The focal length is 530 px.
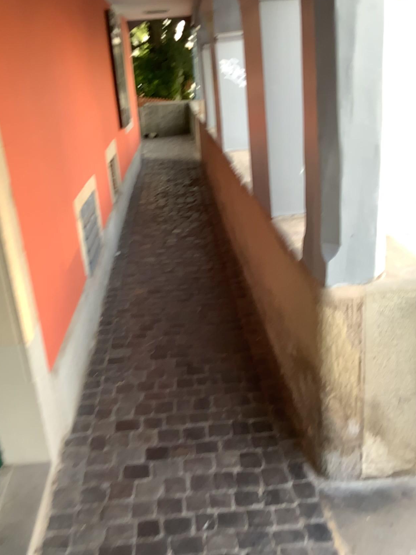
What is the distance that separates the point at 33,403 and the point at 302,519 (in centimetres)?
104

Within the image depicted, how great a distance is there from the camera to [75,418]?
2.35 m

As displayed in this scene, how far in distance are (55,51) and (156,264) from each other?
1.75 m

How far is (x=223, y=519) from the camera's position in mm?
1795

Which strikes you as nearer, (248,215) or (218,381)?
(218,381)

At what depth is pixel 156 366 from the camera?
8.94 feet

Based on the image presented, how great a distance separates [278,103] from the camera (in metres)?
2.31

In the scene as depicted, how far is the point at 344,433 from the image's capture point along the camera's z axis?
1.86m

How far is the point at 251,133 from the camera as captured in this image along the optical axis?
7.97 feet

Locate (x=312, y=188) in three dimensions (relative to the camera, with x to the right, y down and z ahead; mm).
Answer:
(320, -274, 1604)

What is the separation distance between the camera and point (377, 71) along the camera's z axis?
1470 mm

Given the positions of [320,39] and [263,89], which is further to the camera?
[263,89]

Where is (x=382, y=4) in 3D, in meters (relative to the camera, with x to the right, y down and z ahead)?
(0.47, -0.74, 1.41)

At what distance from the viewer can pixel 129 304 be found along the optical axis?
135 inches

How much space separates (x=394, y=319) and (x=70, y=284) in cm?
169

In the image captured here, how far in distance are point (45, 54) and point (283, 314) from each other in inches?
68.9

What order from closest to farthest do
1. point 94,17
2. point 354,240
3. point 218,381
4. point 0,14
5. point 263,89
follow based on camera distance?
point 354,240 < point 0,14 < point 263,89 < point 218,381 < point 94,17

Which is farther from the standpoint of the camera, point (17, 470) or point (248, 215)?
point (248, 215)

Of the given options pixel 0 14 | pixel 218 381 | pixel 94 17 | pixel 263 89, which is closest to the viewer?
pixel 0 14

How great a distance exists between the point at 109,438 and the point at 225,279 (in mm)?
1720

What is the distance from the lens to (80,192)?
332 cm

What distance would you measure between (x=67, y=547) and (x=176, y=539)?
0.35 metres

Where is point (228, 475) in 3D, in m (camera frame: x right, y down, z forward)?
(0.08, 0.74, 1.99)
